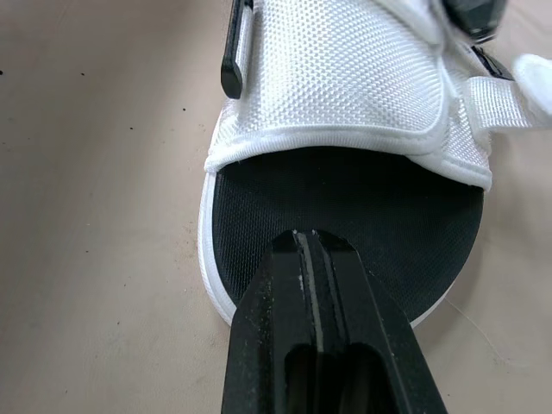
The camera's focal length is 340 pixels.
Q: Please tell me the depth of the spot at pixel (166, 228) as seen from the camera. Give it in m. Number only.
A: 0.11
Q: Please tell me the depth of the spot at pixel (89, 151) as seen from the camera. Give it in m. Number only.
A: 0.12
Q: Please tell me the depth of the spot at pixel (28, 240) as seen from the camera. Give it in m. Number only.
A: 0.10
